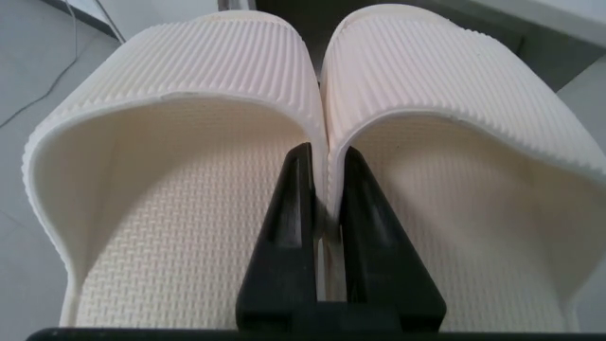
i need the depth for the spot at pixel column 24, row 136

Close to 1.029 m.

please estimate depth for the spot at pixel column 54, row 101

1.075 m, roughly.

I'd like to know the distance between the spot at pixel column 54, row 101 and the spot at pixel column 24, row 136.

Looks like 0.150 m.

